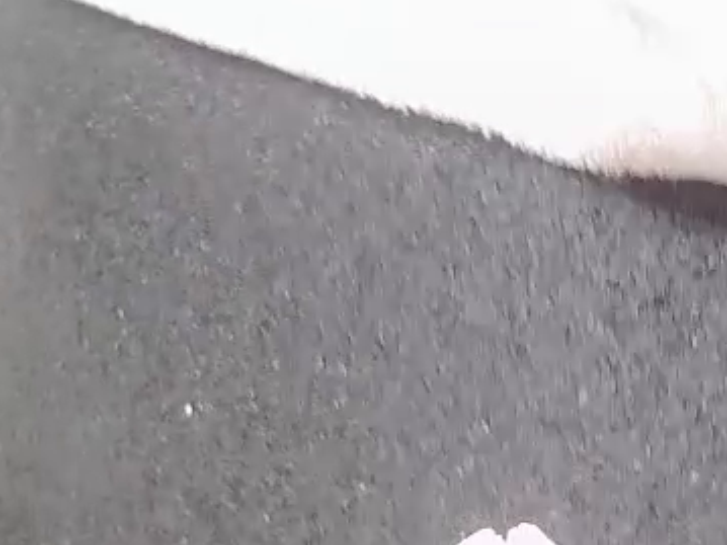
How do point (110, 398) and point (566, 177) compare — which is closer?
point (566, 177)

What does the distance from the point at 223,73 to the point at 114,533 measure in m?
0.12

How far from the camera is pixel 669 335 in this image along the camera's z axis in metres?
0.20

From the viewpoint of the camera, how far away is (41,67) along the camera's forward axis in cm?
34.5

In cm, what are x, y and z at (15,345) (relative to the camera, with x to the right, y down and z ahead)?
(-10.8, 2.0, 32.6)

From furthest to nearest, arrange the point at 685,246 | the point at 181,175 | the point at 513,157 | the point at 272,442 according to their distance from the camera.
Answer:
the point at 181,175
the point at 272,442
the point at 513,157
the point at 685,246

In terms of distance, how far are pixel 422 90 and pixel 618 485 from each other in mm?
97

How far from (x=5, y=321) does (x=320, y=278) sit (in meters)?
0.13

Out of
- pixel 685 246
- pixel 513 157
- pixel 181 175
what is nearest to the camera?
pixel 685 246

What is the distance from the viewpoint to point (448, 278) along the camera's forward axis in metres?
0.23

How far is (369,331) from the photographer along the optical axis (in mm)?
245

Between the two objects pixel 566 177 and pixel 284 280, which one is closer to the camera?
pixel 566 177

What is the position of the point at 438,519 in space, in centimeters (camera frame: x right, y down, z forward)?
(1.5, 5.1, 22.6)

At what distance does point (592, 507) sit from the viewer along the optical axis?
20.6 cm

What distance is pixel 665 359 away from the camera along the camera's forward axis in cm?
20.3

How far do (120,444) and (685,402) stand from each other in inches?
6.09

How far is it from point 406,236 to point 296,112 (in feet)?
0.16

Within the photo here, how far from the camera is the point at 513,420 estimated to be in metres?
0.22

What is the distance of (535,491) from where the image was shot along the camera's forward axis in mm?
214

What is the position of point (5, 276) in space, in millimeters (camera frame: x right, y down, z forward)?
(-114, -1, 336)

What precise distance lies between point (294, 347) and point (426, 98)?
0.210 feet

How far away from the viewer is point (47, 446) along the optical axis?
0.31 meters

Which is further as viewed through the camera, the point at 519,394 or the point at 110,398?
the point at 110,398
